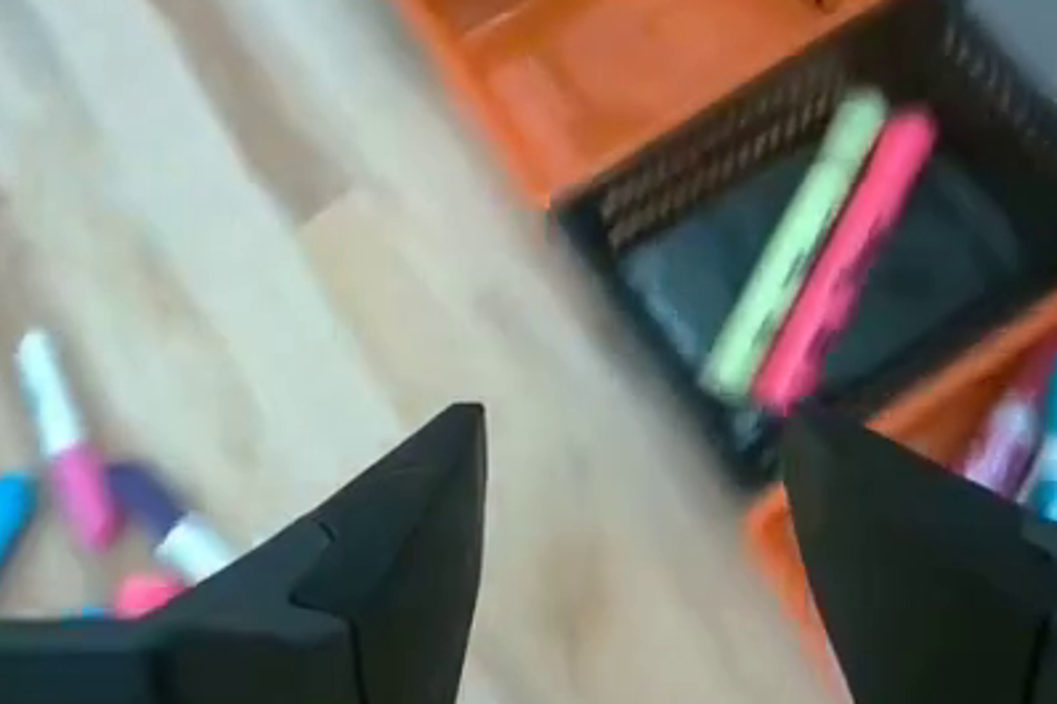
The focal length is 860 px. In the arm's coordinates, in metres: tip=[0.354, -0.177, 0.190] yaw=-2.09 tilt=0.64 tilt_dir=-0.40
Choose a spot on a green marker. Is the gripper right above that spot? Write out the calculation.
Green marker: at (853, 131)
Spot straight below the gripper: (631, 490)
Error right in the picture ≈ 0.083 m
Error up in the picture ≈ 0.127 m
Picture right, in the arm's axes = (cos(yaw), sin(yaw)) = (cos(-2.09), sin(-2.09)) = (-0.496, -0.868)
Picture up, in the arm's axes = (-sin(yaw), cos(yaw)) = (0.868, -0.496)
Move = error right × picture right + error up × picture up = 0.083 × (-0.496, -0.868) + 0.127 × (0.868, -0.496) = (0.069, -0.135) m
Target = tip + move = (0.354, -0.177) + (0.069, -0.135) = (0.423, -0.312) m
Distance to move = √(0.069² + (-0.135)²) = 0.152 m
Lined up (within 0.02 m)? 0.152 ≥ 0.02, so no
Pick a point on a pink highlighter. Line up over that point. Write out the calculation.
Pink highlighter: at (824, 306)
Spot straight below the gripper: (631, 490)
Error right in the picture ≈ 0.066 m
Error up in the picture ≈ 0.061 m
Picture right, in the arm's axes = (cos(yaw), sin(yaw)) = (cos(-2.09), sin(-2.09)) = (-0.496, -0.868)
Picture up, in the arm's axes = (-sin(yaw), cos(yaw)) = (0.868, -0.496)
Move = error right × picture right + error up × picture up = 0.066 × (-0.496, -0.868) + 0.061 × (0.868, -0.496) = (0.020, -0.088) m
Target = tip + move = (0.354, -0.177) + (0.020, -0.088) = (0.374, -0.265) m
Distance to move = √(0.020² + (-0.088)²) = 0.090 m
Lined up before moving (within 0.02 m)? 0.090 ≥ 0.02, so no
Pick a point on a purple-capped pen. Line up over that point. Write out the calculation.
Purple-capped pen: at (192, 548)
Spot straight below the gripper: (631, 490)
Error right in the picture ≈ -0.156 m
Error up in the picture ≈ -0.021 m
Picture right, in the arm's axes = (cos(yaw), sin(yaw)) = (cos(-2.09), sin(-2.09)) = (-0.496, -0.868)
Picture up, in the arm's axes = (-sin(yaw), cos(yaw)) = (0.868, -0.496)
Move = error right × picture right + error up × picture up = -0.156 × (-0.496, -0.868) + (-0.021) × (0.868, -0.496) = (0.059, 0.146) m
Target = tip + move = (0.354, -0.177) + (0.059, 0.146) = (0.413, -0.031) m
Distance to move = √(0.059² + 0.146²) = 0.157 m
Lined up before moving (within 0.02 m)? 0.157 ≥ 0.02, so no
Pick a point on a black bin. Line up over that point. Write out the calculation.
Black bin: at (1018, 211)
Spot straight below the gripper: (631, 490)
Error right in the picture ≈ 0.137 m
Error up in the picture ≈ 0.095 m
Picture right, in the arm's axes = (cos(yaw), sin(yaw)) = (cos(-2.09), sin(-2.09)) = (-0.496, -0.868)
Picture up, in the arm's axes = (-sin(yaw), cos(yaw)) = (0.868, -0.496)
Move = error right × picture right + error up × picture up = 0.137 × (-0.496, -0.868) + 0.095 × (0.868, -0.496) = (0.015, -0.166) m
Target = tip + move = (0.354, -0.177) + (0.015, -0.166) = (0.369, -0.343) m
Distance to move = √(0.015² + (-0.166)²) = 0.167 m
Lined up before moving (within 0.02 m)? 0.167 ≥ 0.02, so no
